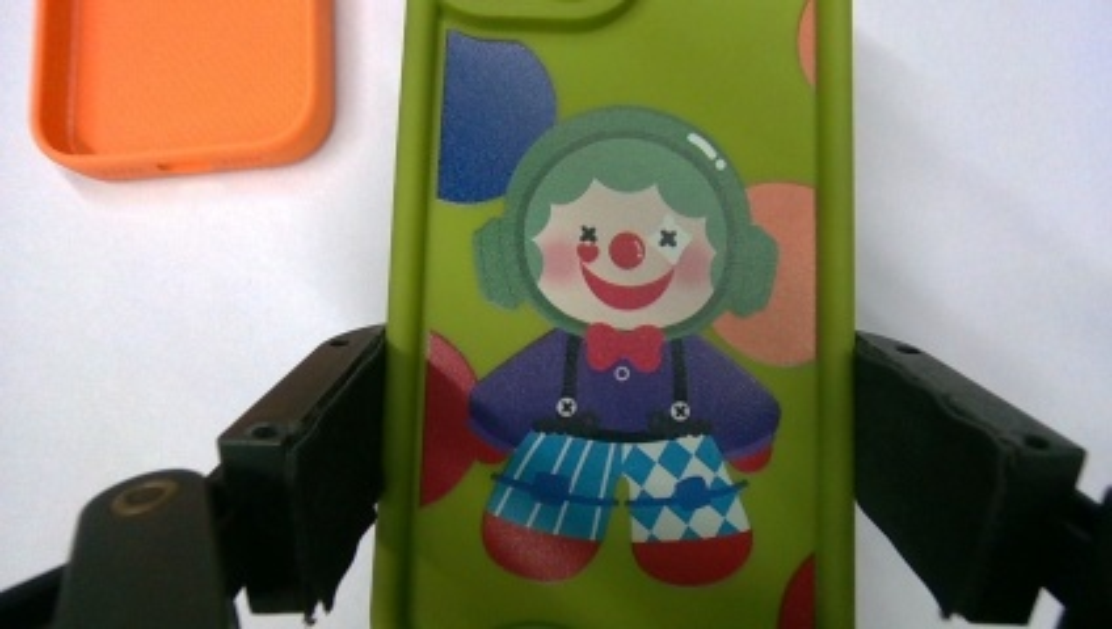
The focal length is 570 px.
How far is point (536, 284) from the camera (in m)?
0.080
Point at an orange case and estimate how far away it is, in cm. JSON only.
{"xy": [182, 85], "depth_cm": 15.5}
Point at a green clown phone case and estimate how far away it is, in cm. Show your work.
Pixel: (620, 331)
Endpoints: (389, 314), (851, 314)
Size in pixels = 851 - 389 = 462 px
Physical size ≈ 6.4 cm
Distance = focal length * physical size / size in pixels = 570 * 6.4 / 462 = 7.9 cm
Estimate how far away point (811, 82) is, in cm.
8.2
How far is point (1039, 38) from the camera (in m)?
0.144
